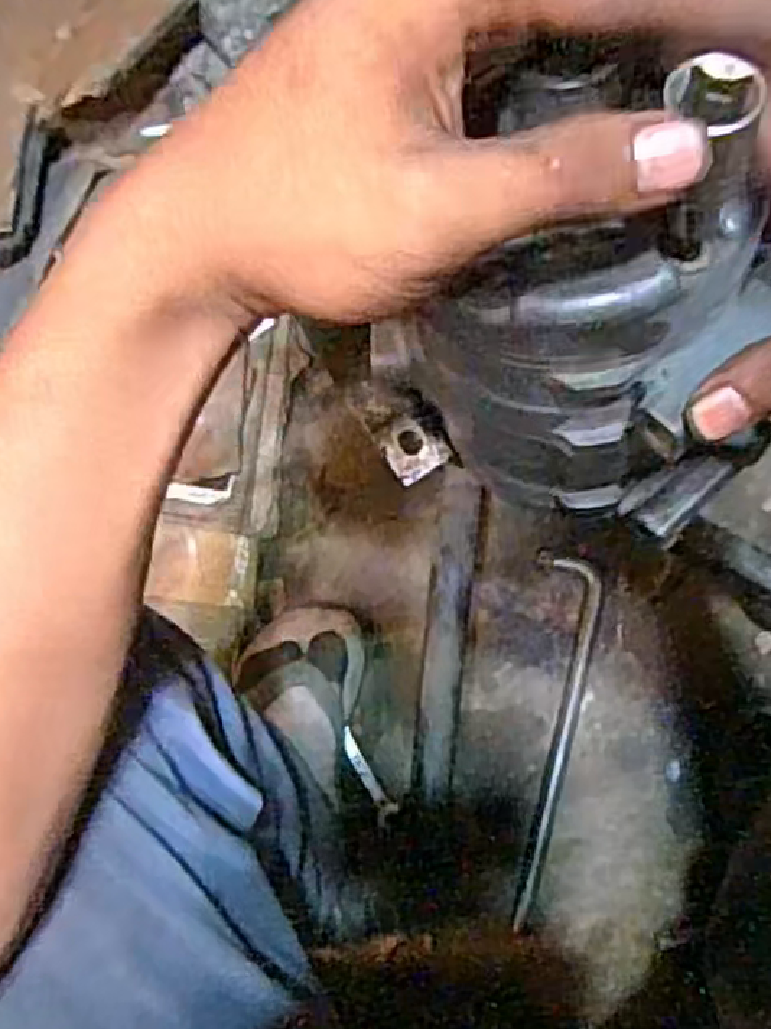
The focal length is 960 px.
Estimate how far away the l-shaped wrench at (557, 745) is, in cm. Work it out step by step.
Opposite edges: (571, 555), (528, 932)
Real size across the view ≈ 31.5 cm
Size in the image = sqrt((571 - 528)^2 + (932 - 555)^2) = 379 px
Depth = focal length * real size / size in the image = 960 * 31.5 / 379 = 79.8 cm
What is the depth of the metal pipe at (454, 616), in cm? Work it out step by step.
Opposite edges: (467, 473), (425, 801)
Real size across the view ≈ 25.3 cm
Size in the image = sqrt((467 - 425)^2 + (801 - 473)^2) = 331 px
Depth = focal length * real size / size in the image = 960 * 25.3 / 331 = 73.4 cm
